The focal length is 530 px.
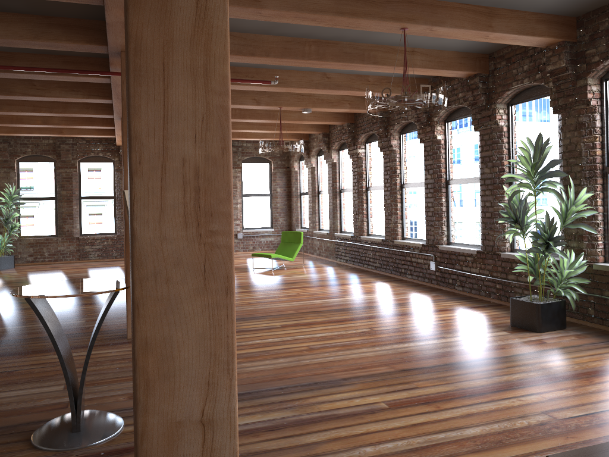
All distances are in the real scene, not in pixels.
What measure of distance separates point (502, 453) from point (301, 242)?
8.89 metres

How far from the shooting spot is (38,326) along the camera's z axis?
6360mm

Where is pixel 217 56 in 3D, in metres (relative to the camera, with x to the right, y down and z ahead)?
(-0.25, -0.43, 1.55)

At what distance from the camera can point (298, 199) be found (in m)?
15.5

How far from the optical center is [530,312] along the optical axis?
5579mm

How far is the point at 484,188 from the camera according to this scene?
24.2ft

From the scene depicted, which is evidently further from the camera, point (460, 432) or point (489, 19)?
point (489, 19)

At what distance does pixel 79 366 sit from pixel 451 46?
18.5ft

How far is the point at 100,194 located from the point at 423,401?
494 inches

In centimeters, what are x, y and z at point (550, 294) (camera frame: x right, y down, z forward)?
(294, 108, 629)

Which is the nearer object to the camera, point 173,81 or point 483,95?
point 173,81

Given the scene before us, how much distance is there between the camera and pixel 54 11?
5288 mm

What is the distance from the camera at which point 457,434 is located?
3157 millimetres

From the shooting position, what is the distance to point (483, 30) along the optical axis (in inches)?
212

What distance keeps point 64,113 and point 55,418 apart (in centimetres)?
731

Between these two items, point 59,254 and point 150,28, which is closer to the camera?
point 150,28

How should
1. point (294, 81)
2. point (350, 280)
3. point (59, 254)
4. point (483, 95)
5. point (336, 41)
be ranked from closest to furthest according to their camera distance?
point (336, 41)
point (483, 95)
point (294, 81)
point (350, 280)
point (59, 254)

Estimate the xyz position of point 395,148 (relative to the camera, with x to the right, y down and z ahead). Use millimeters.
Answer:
(1701, -1043, 9879)

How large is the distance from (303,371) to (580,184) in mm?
3748

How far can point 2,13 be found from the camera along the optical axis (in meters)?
5.26

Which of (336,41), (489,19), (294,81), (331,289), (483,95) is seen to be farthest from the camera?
(331,289)

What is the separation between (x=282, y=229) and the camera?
15851 mm

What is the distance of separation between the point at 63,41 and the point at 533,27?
4930 mm
